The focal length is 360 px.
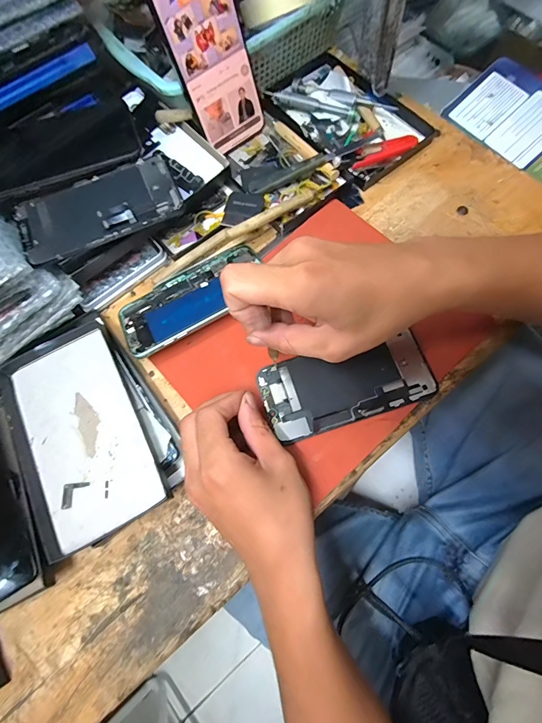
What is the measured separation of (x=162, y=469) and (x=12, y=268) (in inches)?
7.67

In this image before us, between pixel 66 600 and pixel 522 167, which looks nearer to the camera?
pixel 66 600

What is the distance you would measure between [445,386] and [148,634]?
310mm

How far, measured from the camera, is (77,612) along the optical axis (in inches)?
11.17

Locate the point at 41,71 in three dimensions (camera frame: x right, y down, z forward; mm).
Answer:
(-226, -285, 357)

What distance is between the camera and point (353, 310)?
0.217 m

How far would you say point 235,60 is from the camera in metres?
0.359

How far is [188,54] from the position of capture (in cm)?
33.5

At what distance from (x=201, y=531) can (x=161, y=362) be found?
0.497 ft

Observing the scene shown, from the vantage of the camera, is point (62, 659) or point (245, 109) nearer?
point (62, 659)

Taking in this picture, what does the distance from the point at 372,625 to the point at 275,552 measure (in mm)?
257

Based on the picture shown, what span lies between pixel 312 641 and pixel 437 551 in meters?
0.251

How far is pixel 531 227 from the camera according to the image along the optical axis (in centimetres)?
36.1

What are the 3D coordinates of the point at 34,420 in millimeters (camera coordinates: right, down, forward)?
(-204, 51, 314)

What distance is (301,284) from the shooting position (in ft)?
0.683

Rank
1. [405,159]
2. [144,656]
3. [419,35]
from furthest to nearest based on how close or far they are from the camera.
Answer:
[419,35]
[405,159]
[144,656]

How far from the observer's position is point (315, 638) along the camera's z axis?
23.2cm

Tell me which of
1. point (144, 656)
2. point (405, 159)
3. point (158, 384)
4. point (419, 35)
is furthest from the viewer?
point (419, 35)

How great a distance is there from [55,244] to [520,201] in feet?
1.492

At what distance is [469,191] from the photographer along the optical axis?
0.380 m

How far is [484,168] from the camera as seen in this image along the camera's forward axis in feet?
1.273

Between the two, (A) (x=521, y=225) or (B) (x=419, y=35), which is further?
(B) (x=419, y=35)

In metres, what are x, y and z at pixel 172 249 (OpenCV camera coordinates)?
(-0.104, -0.119, 0.384)
